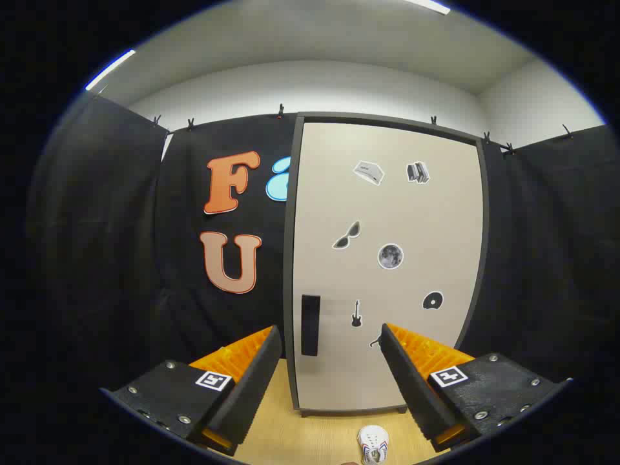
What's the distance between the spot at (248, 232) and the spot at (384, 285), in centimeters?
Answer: 64.9
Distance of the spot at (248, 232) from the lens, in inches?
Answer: 33.1
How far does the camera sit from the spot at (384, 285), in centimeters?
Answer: 32.1
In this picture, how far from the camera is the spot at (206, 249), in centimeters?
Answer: 84.9
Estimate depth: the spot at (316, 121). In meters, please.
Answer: 0.337
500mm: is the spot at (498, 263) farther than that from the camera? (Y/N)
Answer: Y
